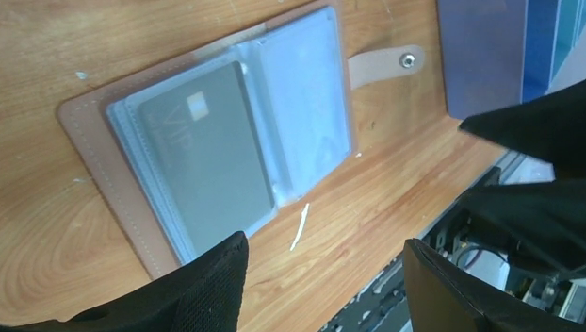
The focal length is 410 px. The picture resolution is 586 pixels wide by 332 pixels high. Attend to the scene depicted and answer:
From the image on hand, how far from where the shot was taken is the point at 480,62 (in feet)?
1.080

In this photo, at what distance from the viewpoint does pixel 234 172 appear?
205mm

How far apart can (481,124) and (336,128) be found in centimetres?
9.7

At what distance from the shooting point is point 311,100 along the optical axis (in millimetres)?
234

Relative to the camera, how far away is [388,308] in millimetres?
420

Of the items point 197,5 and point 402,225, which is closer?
point 197,5

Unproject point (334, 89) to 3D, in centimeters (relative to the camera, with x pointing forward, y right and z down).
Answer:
(24.7, 2.6, -4.6)

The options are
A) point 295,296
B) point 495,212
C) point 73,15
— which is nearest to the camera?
point 73,15

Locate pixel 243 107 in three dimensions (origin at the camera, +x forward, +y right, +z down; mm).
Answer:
(199, -23, -28)

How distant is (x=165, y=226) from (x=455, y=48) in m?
0.278

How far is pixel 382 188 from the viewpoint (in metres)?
0.343

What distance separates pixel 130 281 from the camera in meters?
0.192

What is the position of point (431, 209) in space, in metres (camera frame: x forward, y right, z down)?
(0.437, 0.154, 0.048)

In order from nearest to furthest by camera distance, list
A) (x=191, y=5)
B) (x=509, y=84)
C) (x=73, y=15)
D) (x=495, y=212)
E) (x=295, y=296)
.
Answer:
(x=73, y=15)
(x=191, y=5)
(x=495, y=212)
(x=295, y=296)
(x=509, y=84)

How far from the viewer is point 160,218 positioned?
0.187 meters

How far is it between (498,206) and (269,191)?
12.7cm

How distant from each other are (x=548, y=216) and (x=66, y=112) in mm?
235

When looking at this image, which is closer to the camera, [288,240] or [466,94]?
[288,240]

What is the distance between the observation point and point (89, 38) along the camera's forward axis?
0.156 m

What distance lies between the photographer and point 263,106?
208mm

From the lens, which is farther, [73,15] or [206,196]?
[206,196]

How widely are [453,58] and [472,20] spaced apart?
0.041 meters

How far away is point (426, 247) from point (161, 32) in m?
0.134
